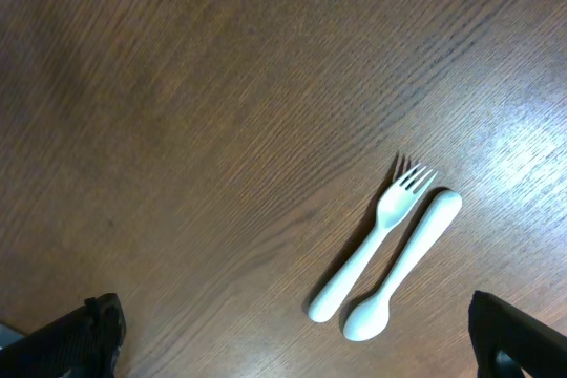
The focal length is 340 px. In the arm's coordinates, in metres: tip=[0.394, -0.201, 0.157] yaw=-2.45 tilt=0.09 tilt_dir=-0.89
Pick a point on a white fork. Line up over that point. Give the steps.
White fork: pixel (399, 198)
Where the gripper would land: (289, 161)
Offset right in the image ≈ 0.083 m
Offset up in the image ≈ -0.027 m
Image right, in the arm's axes = (cos(yaw), sin(yaw)) = (cos(-2.45), sin(-2.45)) = (-0.770, -0.638)
Image up, in the arm's axes = (-sin(yaw), cos(yaw)) = (0.638, -0.770)
Move = offset right × image right + offset up × image up = 0.083 × (-0.770, -0.638) + (-0.027) × (0.638, -0.770) = (-0.081, -0.032) m
New position = tip + move = (0.394, -0.201) + (-0.081, -0.032) = (0.313, -0.233) m
Length of the move = √((-0.081)² + (-0.032)²) = 0.087 m
Lined up already (within 0.02 m)? 0.087 ≥ 0.02, so no
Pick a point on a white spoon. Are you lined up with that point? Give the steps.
White spoon: pixel (369, 316)
Where the gripper would land: (289, 161)
Offset right in the image ≈ 0.069 m
Offset up in the image ≈ -0.135 m
Image right, in the arm's axes = (cos(yaw), sin(yaw)) = (cos(-2.45), sin(-2.45)) = (-0.770, -0.638)
Image up, in the arm's axes = (-sin(yaw), cos(yaw)) = (0.638, -0.770)
Move = offset right × image right + offset up × image up = 0.069 × (-0.770, -0.638) + (-0.135) × (0.638, -0.770) = (-0.139, 0.060) m
New position = tip + move = (0.394, -0.201) + (-0.139, 0.060) = (0.255, -0.141) m
Length of the move = √((-0.139)² + 0.060²) = 0.151 m
Lined up (within 0.02 m)? 0.151 ≥ 0.02, so no
